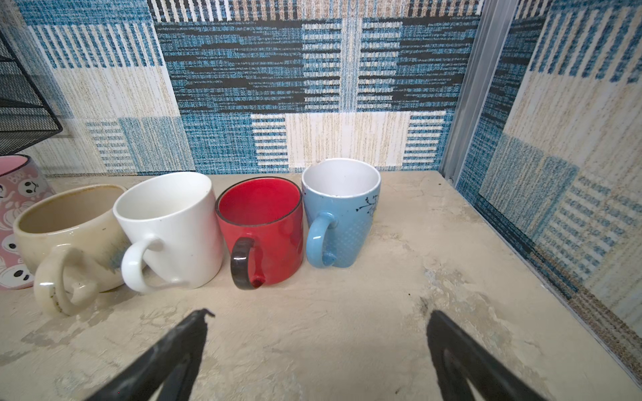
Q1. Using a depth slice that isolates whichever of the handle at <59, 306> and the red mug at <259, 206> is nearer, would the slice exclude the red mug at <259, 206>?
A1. yes

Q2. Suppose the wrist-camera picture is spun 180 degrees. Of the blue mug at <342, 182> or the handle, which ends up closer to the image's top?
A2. the handle

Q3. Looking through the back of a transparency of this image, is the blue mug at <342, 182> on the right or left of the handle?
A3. left

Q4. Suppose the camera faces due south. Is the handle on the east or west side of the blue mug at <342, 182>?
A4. east

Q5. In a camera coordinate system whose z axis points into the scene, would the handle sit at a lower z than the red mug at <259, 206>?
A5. yes

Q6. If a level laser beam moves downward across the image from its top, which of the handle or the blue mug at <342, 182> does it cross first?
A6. the blue mug

